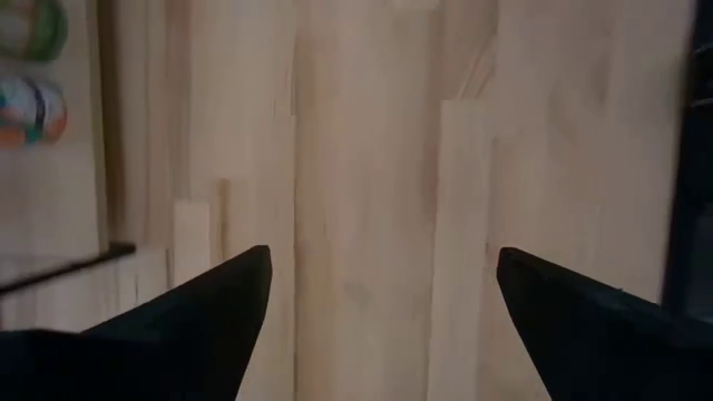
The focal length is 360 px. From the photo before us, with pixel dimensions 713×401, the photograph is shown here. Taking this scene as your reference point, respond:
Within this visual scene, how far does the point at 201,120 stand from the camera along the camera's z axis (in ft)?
1.203

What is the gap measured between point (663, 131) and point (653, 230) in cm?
8.5

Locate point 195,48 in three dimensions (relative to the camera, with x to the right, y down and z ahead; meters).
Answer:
(-0.165, -0.156, 0.360)

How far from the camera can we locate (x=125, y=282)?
0.399 meters

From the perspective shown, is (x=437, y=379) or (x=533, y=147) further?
(x=437, y=379)

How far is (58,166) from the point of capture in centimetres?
34.6

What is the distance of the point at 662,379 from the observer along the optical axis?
5.7 centimetres

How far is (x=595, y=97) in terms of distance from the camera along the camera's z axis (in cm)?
31.0

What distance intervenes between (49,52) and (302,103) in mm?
234

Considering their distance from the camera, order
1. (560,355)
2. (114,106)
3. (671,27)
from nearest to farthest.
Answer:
1. (560,355)
2. (671,27)
3. (114,106)

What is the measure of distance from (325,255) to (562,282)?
0.962 ft

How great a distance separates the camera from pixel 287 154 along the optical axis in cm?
35.6

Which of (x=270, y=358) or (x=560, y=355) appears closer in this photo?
(x=560, y=355)

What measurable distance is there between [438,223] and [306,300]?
0.503 feet

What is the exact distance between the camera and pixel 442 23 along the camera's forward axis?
12.71 inches

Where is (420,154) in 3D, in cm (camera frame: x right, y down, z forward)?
(5.7, -4.6, 33.7)

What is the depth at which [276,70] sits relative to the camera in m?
0.350

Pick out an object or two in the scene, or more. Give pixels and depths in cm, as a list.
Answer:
- table (379, 167): 34.4 cm
